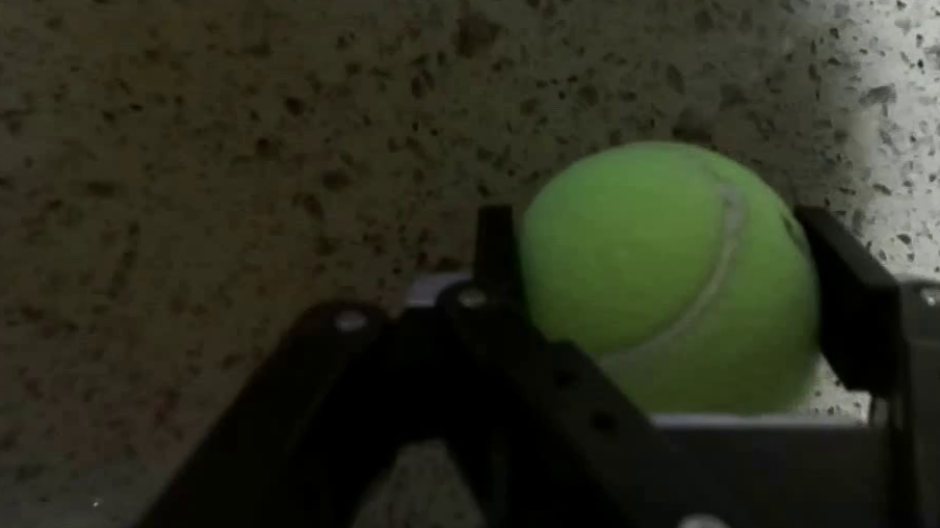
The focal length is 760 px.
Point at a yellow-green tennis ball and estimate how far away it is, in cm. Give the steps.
Pixel: (667, 266)
Edges: (523, 278), (815, 278)
Size in the image = 815 − 523 = 292 px
Actual size ≈ 5.4 cm
Depth = focal length × actual size ÷ size in the image = 760 × 5.4 ÷ 292 = 14.1 cm
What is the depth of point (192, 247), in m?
0.183
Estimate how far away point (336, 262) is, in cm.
18.7
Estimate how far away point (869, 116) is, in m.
0.199
